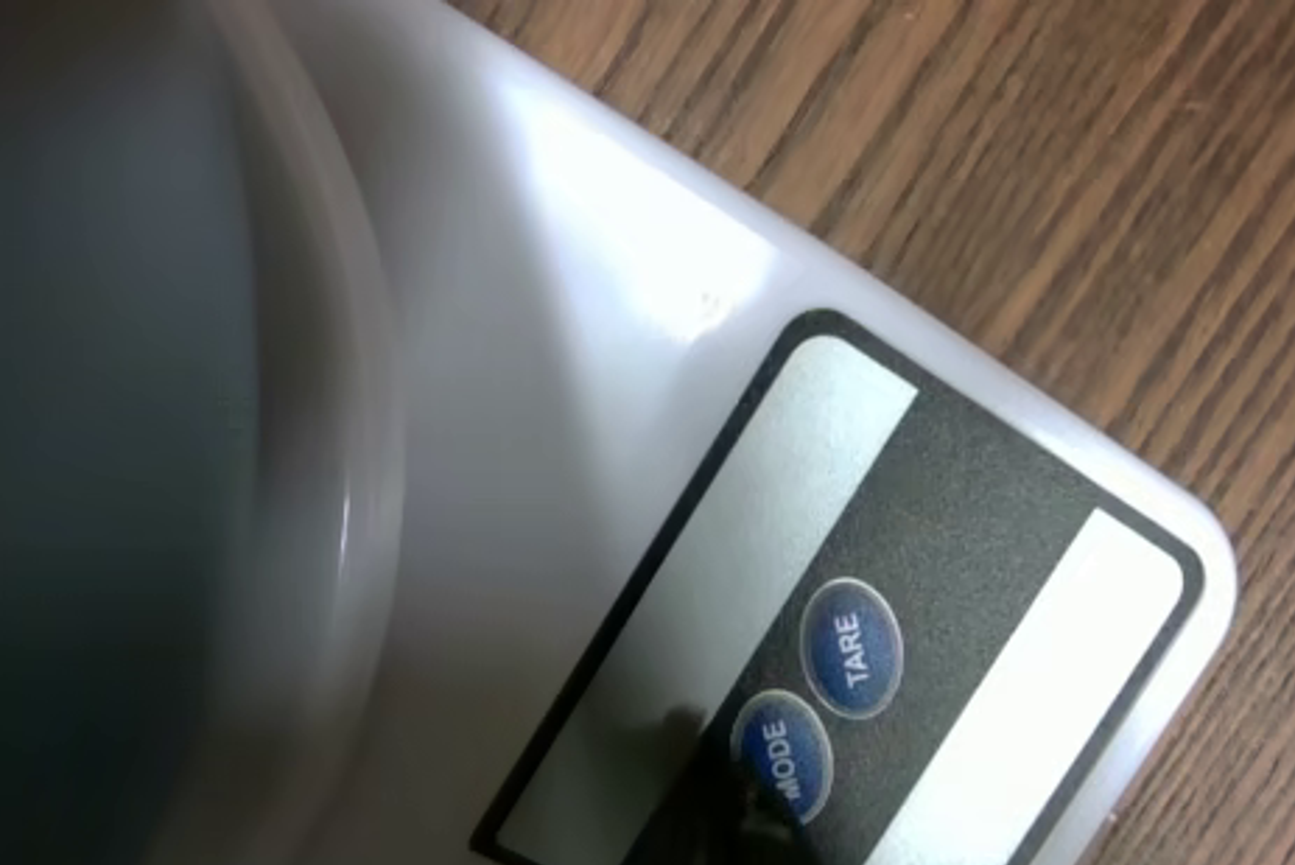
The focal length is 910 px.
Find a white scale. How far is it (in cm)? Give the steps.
Pixel: (692, 407)
Opposite edges: (340, 514), (1214, 647)
Span in pixels = √((1214 − 340)² + (647 − 514)²) = 884 px
Real span ≈ 9.6 cm
Depth = focal length × real span / span in pixels = 910 × 9.6 / 884 = 9.9 cm
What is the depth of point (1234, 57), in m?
0.112
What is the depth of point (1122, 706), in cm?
10.3
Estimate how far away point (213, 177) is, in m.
0.088
